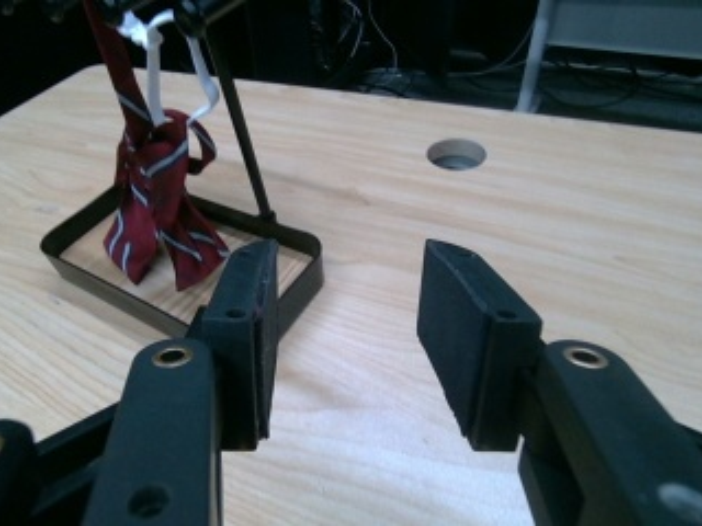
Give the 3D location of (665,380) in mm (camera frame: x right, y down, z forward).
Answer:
(162, 61, 259)

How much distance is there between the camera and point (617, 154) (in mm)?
402

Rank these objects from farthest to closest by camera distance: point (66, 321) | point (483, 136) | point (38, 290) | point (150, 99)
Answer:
point (483, 136)
point (38, 290)
point (66, 321)
point (150, 99)

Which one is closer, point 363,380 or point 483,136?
point 363,380

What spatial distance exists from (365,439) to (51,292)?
0.254m

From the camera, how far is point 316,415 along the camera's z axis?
254mm

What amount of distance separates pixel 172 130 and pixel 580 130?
0.346 metres

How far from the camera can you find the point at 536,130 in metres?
0.435

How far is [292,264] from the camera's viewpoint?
32.2 centimetres

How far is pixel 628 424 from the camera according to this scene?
0.060 meters

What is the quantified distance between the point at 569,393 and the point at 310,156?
39.0 cm

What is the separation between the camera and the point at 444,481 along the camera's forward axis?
22.7cm

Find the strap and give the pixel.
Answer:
[154, 77]

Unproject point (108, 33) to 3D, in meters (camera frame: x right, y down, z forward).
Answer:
(-0.127, -0.120, 0.238)

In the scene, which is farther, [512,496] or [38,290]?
[38,290]

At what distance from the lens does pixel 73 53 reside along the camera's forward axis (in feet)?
2.969

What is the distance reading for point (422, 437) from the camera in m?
0.243

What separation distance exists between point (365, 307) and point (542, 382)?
9.13 inches

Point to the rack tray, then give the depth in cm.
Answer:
(295, 288), 28.4 cm

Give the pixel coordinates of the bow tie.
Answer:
(152,198)
